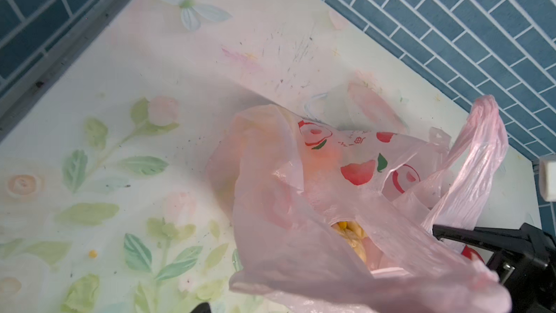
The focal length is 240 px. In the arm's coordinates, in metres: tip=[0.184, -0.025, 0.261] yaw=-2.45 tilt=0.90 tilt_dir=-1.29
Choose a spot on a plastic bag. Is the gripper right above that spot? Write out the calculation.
Plastic bag: at (417, 283)
Where the gripper would land: (218, 278)
Offset right in the picture: about 0.038 m
Offset up in the picture: about 0.010 m, after correcting for the viewing angle (in raw pixels, the point is below the landing spot)
Picture right, in the arm's axes = (cos(yaw), sin(yaw)) = (cos(-2.45), sin(-2.45)) = (-0.770, -0.638)
Picture up, in the arm's axes = (-sin(yaw), cos(yaw)) = (0.638, -0.770)
Move = offset right * picture right + offset up * picture up = 0.038 * (-0.770, -0.638) + 0.010 * (0.638, -0.770) = (-0.023, -0.032) m
Goal = tip + move = (0.184, -0.025) + (-0.023, -0.032) = (0.161, -0.057) m
Length of the move = sqrt((-0.023)^2 + (-0.032)^2) = 0.039 m
Lined up (within 0.02 m)? 0.039 >= 0.02, so no
